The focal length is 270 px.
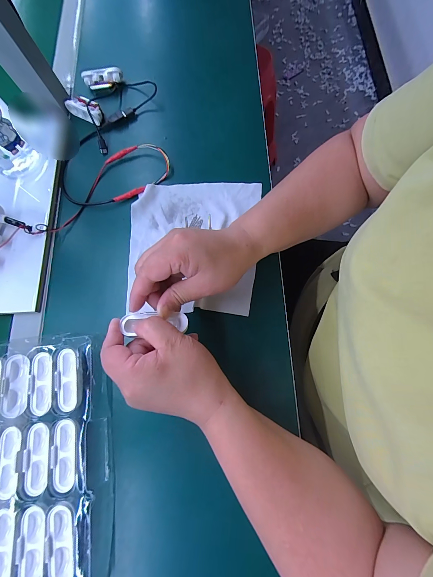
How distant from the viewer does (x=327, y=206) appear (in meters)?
0.303

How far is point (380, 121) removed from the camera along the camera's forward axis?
259mm

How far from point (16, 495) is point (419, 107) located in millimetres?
515

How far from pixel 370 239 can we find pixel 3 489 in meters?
0.428

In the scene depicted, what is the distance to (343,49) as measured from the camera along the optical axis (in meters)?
1.235

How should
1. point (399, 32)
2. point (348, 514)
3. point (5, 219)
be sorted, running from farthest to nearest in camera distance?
point (399, 32)
point (5, 219)
point (348, 514)

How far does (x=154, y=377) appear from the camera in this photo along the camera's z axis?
216 millimetres

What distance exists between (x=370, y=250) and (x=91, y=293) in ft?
1.053

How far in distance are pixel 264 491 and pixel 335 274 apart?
299 millimetres

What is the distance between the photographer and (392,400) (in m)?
0.180

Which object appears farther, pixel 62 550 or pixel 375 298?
pixel 62 550

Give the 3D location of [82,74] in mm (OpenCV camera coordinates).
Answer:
(-203, -326, 407)

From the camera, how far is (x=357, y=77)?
1.207 metres

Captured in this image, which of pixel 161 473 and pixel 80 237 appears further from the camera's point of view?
pixel 80 237

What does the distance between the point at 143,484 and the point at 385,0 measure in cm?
153.1

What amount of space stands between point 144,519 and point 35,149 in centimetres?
48.3

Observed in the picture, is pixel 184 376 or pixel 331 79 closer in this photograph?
pixel 184 376

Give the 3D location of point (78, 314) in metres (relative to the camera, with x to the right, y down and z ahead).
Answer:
(-0.174, 0.033, 0.339)

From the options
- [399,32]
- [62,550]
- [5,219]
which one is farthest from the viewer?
[399,32]

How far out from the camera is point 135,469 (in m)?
0.282

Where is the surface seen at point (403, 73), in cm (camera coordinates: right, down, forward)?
(81.5, -93.7, 116.4)

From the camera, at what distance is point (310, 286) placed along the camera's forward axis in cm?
45.5

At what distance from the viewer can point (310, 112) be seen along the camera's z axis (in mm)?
1196
